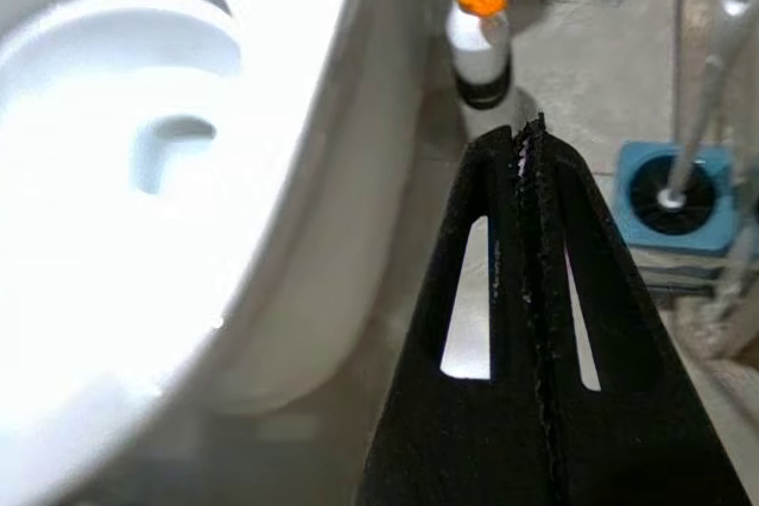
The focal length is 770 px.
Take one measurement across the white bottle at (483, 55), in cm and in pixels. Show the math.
True size ≈ 5.2 cm
Opposite edges: (452, 59), (509, 52)
Size in pixels = √((509 - 452)² + (59 - 52)²) = 57 px
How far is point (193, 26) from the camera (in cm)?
59.9
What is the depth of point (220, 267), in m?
0.43
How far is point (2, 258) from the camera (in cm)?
57.4
